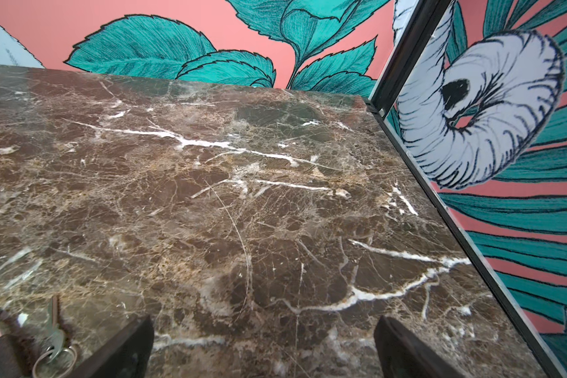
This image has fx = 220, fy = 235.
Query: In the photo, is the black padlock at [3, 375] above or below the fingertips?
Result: The black padlock at [3, 375] appears below the fingertips in the photo.
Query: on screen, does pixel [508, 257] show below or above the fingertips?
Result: In the image, pixel [508, 257] is above the fingertips.
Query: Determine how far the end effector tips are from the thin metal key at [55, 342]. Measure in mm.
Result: Looks like 135 mm.
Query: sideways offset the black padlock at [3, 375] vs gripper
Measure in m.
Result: Should be 0.135 m to the left.
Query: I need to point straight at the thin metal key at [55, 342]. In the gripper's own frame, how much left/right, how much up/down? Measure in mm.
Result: Shift 124 mm to the left and 45 mm down.
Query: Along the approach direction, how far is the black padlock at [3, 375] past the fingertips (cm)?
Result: Roughly 0.6 cm.
